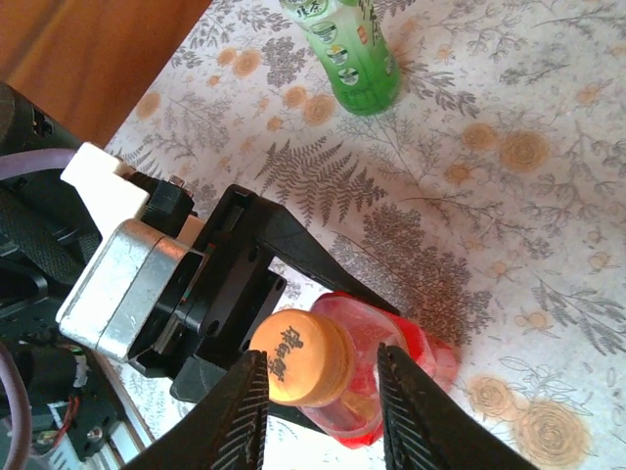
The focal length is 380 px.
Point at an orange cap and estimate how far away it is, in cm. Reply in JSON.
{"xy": [309, 350], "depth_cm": 11.5}
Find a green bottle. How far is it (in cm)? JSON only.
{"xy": [342, 28], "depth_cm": 29.2}
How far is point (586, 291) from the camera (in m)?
0.277
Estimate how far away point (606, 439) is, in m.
0.250
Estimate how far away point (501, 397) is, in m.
0.280
